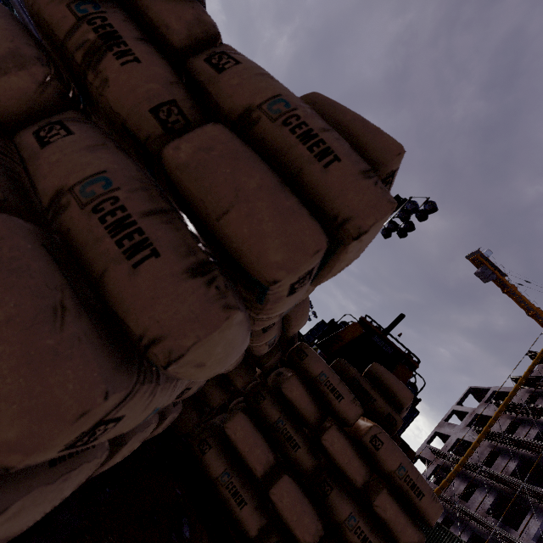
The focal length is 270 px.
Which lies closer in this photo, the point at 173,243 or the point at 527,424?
the point at 173,243

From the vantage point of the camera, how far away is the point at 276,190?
1.62ft

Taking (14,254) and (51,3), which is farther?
(51,3)

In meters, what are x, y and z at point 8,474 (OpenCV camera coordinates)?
(-0.37, 0.28, 0.38)

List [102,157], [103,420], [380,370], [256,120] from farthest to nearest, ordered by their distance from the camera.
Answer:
[380,370] → [256,120] → [102,157] → [103,420]

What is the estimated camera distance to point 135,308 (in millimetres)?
404

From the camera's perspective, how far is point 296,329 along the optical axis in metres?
1.46

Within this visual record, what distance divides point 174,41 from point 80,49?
0.20m

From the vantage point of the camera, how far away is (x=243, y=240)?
465mm

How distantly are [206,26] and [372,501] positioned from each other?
7.42 ft

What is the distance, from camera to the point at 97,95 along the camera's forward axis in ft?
1.92

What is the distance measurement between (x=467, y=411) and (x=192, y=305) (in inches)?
1825

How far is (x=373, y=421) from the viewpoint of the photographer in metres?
1.91

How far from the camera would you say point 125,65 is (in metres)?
0.58

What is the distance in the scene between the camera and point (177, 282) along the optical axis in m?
0.42

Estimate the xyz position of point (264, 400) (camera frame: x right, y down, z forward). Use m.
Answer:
(-0.05, 0.83, 1.74)

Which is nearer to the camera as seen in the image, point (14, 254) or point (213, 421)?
point (14, 254)

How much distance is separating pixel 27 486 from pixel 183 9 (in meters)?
1.00

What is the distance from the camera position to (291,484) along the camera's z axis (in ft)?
5.05

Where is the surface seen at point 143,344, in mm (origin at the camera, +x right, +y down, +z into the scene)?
(-185, 106, 392)

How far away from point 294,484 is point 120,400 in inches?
62.5

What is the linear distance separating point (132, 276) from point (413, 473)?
2.02 meters

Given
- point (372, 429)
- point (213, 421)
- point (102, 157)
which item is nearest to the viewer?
point (102, 157)
